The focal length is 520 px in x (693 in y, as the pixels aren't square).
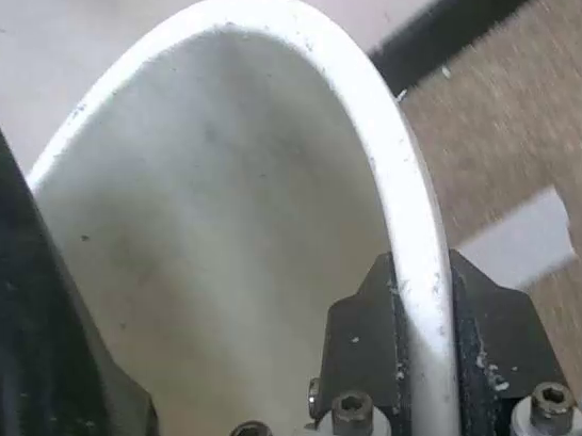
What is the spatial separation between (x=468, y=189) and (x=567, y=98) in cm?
10.3

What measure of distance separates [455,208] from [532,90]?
106mm

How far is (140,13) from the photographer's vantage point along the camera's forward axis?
48.1cm

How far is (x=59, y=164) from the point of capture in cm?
23.0

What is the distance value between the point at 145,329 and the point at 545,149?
13.53 inches

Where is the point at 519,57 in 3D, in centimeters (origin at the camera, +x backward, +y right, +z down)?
(-46.5, 21.5, -11.4)

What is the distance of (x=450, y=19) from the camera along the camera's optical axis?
495 millimetres

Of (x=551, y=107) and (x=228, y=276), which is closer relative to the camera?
(x=228, y=276)

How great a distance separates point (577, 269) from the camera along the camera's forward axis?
37.3 centimetres

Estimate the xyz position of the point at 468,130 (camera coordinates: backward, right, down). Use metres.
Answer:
(-0.478, 0.170, -0.063)

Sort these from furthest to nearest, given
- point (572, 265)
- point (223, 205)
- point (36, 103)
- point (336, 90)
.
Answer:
point (36, 103), point (572, 265), point (223, 205), point (336, 90)

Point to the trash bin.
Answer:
[310,21]

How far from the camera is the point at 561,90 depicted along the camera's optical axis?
0.43 metres

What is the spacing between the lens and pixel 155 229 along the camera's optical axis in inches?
9.54

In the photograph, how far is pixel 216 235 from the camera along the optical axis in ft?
0.78

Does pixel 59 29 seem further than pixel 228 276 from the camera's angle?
Yes

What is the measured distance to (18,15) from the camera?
1.554 ft

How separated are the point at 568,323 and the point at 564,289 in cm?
2.2
